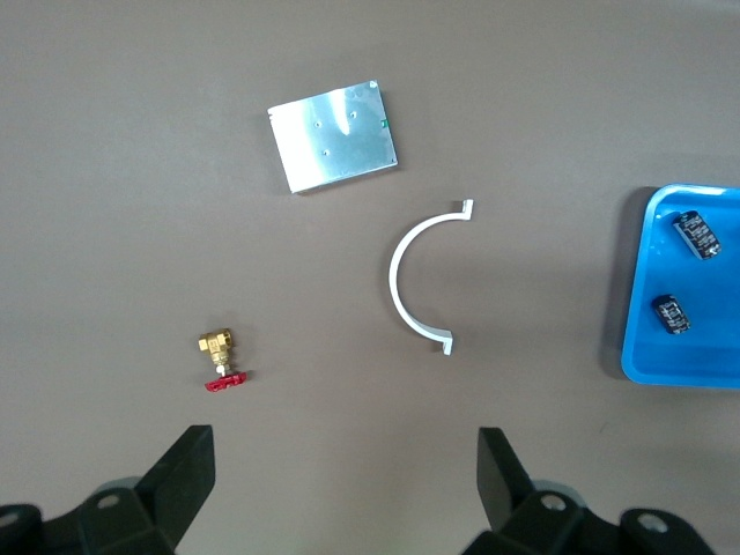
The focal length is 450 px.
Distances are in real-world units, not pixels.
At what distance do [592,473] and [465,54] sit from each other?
23.73 inches

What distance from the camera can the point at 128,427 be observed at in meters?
0.602

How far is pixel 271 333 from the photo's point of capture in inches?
23.26

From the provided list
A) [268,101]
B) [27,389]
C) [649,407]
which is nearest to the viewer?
[268,101]

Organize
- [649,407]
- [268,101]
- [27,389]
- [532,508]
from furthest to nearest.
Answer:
1. [649,407]
2. [27,389]
3. [268,101]
4. [532,508]

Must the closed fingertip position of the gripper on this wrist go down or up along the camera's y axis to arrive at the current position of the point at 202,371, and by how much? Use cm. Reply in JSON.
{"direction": "down", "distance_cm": 5.6}

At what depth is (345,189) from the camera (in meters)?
0.566

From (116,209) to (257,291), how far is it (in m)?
0.201

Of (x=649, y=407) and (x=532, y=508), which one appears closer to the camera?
(x=532, y=508)

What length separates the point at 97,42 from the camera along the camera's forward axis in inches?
20.68

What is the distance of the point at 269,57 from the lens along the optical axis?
537 mm

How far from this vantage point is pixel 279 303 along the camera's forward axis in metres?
0.585

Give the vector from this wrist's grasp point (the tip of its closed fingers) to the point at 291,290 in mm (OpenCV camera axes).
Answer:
(-96, -52, 419)

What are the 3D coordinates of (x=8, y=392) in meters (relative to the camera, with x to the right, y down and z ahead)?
(-0.481, 0.145, 0.585)

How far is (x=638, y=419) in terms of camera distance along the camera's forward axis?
636 millimetres

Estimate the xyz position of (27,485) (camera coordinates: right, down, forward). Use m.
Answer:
(-0.473, 0.276, 0.607)

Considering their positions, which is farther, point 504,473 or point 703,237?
point 703,237

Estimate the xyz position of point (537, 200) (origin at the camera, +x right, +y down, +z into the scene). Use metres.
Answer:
(0.212, -0.106, 0.580)

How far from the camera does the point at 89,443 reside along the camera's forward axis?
1.977 feet

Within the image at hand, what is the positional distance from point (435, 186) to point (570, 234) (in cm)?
19.1

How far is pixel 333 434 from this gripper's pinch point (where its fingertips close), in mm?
479

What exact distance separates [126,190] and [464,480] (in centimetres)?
59.7

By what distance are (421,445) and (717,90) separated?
605 mm

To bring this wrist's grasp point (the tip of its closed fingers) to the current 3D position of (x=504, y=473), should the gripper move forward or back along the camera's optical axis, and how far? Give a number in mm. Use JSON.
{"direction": "back", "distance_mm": 45}

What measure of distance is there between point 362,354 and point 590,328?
31.4cm

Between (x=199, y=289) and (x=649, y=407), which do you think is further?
(x=649, y=407)

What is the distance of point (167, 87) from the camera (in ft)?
1.761
